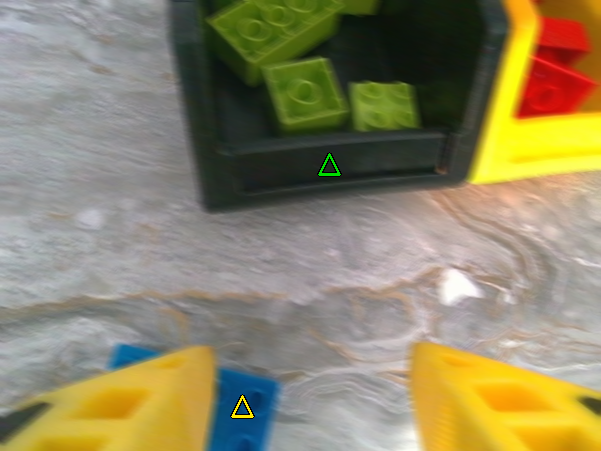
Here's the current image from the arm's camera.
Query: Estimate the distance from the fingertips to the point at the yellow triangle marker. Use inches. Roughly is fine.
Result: 2
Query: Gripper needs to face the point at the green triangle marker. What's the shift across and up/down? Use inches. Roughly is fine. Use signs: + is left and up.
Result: (+0, +1)
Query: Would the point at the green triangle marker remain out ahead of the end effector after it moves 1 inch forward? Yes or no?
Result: yes
